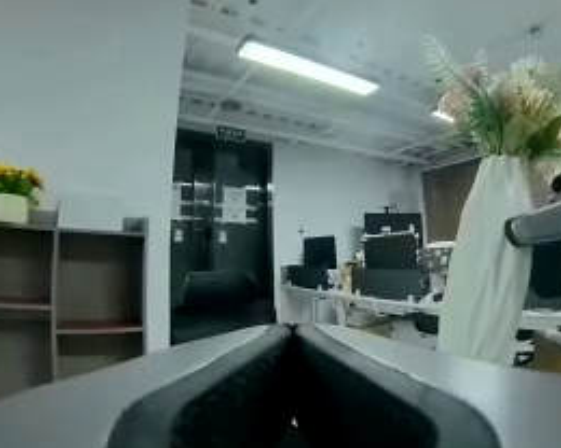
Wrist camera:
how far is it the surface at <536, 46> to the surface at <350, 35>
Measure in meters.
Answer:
That's roughly 1.83m.
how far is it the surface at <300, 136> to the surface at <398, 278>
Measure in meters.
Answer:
That's roughly 2.38m.
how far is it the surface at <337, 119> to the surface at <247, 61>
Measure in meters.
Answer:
That's roughly 1.43m.
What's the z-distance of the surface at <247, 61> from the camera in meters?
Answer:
2.61m, roughly.
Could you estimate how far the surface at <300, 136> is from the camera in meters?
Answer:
The camera is 4.18m from the surface at <300, 136>.
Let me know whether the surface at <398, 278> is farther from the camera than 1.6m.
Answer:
Yes.
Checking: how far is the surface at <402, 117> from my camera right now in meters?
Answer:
It's 3.92m away.
